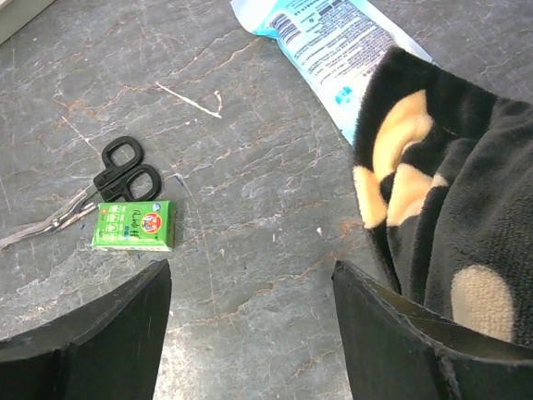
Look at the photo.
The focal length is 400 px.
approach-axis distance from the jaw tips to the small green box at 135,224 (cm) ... 10.2
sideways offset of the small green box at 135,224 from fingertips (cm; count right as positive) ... -8.6
